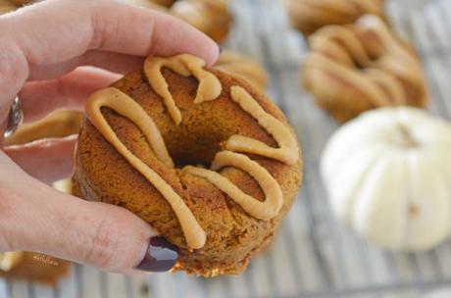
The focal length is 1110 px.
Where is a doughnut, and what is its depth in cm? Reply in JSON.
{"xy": [190, 160], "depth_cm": 36.3}
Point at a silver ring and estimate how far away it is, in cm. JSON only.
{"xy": [14, 118], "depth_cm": 38.9}
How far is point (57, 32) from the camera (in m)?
0.342
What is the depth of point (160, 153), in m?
0.345
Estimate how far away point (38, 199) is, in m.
0.311
